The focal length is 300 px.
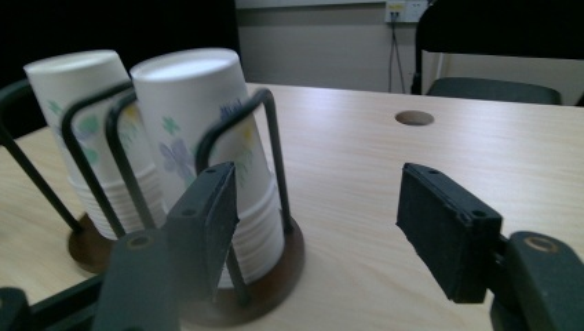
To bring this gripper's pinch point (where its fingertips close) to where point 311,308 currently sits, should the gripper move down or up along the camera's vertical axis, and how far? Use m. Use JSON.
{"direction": "down", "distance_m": 0.084}

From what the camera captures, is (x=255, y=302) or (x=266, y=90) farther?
(x=255, y=302)

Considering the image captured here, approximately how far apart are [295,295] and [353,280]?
40mm

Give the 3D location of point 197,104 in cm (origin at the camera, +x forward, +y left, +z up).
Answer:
(13.7, 4.3, 2.8)

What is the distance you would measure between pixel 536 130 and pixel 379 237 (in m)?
0.266

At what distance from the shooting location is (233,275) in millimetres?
171

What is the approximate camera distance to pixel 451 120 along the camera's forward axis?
384 mm

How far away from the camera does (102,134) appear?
0.195m

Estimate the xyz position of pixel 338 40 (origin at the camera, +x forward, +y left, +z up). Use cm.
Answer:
(147.8, -23.1, 61.5)

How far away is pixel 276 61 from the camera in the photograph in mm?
1684

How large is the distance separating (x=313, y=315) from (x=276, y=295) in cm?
2.6

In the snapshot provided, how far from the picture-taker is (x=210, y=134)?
12.6 cm

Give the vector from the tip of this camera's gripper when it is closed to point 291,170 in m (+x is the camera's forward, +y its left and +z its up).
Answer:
(0.207, 0.009, 0.001)

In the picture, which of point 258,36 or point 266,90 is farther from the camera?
point 258,36

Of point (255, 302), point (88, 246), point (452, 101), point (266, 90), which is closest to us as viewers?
point (266, 90)

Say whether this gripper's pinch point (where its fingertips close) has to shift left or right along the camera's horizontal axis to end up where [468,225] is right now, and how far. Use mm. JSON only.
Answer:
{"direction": "right", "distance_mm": 31}

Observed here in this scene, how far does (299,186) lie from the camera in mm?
295

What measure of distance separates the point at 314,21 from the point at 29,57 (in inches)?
44.89

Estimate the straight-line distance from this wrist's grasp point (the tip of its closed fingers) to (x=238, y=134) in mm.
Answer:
59

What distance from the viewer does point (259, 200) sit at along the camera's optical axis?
178 mm

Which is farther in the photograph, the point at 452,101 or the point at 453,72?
the point at 453,72

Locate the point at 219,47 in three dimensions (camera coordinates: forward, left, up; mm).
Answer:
(1352, 325, 531)

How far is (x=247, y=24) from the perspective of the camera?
1.644 metres

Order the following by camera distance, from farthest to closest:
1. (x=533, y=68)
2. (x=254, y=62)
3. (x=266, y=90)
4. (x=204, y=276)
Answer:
(x=254, y=62) > (x=533, y=68) > (x=266, y=90) > (x=204, y=276)

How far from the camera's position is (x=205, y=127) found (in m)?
0.142

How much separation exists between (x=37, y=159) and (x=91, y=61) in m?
0.307

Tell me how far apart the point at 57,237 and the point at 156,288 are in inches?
11.21
